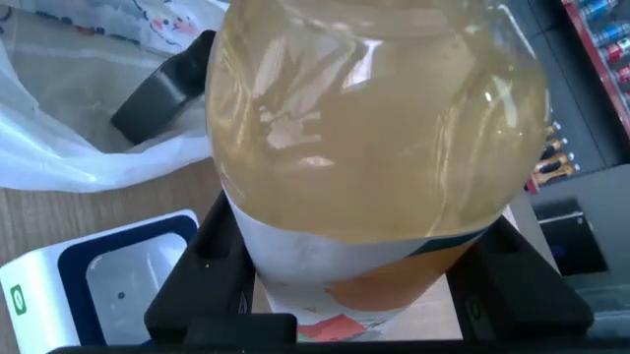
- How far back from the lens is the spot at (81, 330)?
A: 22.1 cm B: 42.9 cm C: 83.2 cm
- A
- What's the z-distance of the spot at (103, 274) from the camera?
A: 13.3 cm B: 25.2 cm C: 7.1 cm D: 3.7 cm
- B
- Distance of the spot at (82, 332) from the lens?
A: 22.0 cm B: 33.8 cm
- A
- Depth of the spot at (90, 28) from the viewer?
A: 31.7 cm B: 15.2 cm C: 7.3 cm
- A
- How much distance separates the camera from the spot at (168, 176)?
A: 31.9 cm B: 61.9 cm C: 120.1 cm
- A
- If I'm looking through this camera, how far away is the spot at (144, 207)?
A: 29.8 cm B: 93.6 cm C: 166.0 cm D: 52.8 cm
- A
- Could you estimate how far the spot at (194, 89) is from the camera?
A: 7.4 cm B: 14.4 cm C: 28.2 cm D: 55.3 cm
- C
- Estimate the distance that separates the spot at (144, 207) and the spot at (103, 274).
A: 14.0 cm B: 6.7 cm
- B
